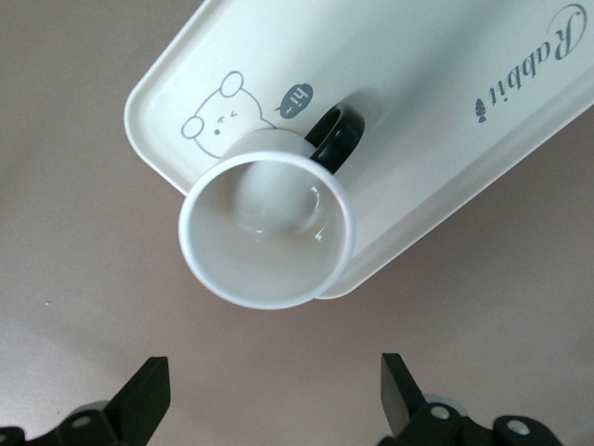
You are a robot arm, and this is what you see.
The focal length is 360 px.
how far away is the surface at column 131, row 348 from the camera in this shot
Give it in centimeters. Roughly is fine. Number only.
=> 34
How much distance separates the camera from the surface at column 462, row 381, in centimeters? Roughly is fine. Number only.
=> 37
What distance separates the surface at column 184, row 228 from the camera, in centimeters? Roughly is fine. Number only.
=> 20
